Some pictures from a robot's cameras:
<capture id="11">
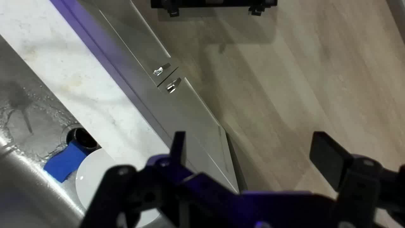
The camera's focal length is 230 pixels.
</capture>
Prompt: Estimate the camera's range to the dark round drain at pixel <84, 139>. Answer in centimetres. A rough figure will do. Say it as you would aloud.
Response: Sixty-nine centimetres.

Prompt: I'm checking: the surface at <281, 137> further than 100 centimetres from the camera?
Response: Yes.

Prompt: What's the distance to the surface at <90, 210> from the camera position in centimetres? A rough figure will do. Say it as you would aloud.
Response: Eight centimetres.

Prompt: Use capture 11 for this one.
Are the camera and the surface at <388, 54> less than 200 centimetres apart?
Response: Yes.

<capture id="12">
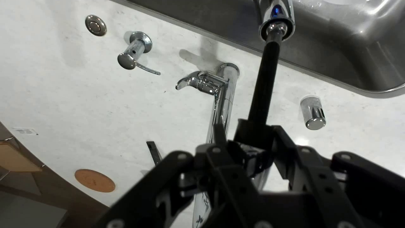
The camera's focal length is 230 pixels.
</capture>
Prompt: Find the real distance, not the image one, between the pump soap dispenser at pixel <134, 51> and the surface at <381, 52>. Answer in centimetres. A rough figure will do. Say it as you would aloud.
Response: Fifty-seven centimetres.

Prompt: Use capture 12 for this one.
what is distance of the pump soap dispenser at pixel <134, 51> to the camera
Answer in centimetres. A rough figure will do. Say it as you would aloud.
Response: Forty-seven centimetres.

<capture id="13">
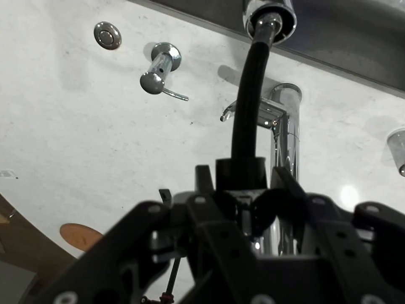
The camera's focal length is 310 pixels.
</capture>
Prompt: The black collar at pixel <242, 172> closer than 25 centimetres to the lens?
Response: Yes.

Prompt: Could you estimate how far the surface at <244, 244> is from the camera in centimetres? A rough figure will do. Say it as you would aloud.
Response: Nine centimetres.

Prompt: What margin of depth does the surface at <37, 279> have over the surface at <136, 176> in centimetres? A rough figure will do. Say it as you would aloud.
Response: Three hundred fifty-five centimetres.

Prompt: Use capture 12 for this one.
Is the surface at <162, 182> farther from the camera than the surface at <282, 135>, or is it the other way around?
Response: The surface at <282, 135>.

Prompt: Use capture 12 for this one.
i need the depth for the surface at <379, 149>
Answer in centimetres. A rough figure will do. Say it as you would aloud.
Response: Sixty-two centimetres.

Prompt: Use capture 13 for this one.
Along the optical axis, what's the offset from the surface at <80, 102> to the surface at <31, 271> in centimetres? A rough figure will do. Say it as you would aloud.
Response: Three hundred sixty-four centimetres.

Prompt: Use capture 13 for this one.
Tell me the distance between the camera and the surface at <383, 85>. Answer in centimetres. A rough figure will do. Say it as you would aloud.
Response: Forty-nine centimetres.

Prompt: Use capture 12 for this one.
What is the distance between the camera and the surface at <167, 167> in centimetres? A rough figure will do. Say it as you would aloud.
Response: Eleven centimetres.

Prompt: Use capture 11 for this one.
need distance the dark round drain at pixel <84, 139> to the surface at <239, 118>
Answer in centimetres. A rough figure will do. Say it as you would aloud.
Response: Ninety-two centimetres.

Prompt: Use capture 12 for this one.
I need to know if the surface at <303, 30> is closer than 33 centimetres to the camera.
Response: No.

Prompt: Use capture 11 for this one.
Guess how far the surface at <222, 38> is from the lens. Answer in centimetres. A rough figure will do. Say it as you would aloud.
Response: One hundred twenty-six centimetres.

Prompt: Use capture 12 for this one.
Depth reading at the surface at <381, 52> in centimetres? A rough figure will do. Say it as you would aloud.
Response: Fifty-five centimetres.

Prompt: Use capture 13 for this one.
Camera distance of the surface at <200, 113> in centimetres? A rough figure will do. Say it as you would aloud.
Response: Fifty-eight centimetres.

